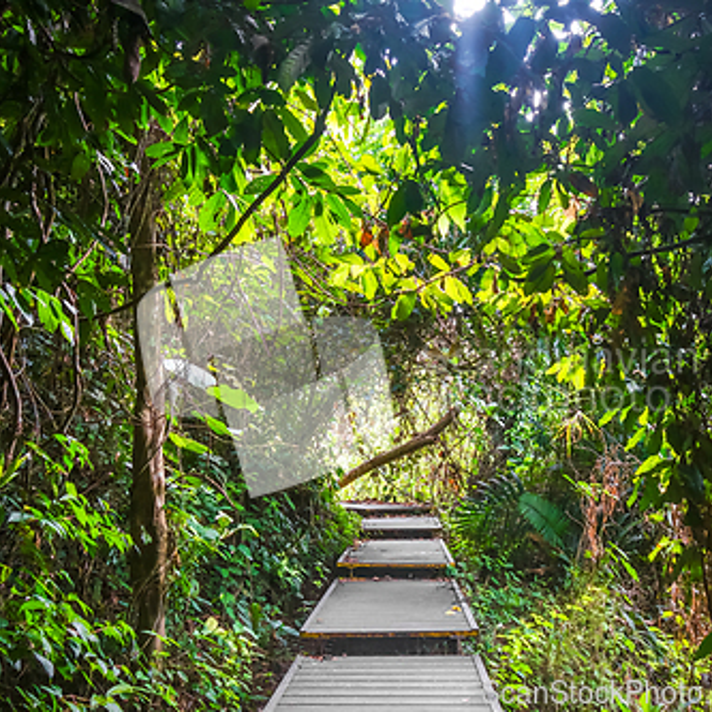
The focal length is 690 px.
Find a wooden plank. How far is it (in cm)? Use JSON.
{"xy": [392, 610], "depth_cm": 490.8}
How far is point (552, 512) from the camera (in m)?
6.20
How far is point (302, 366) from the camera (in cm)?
615.6
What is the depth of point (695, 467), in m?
1.92
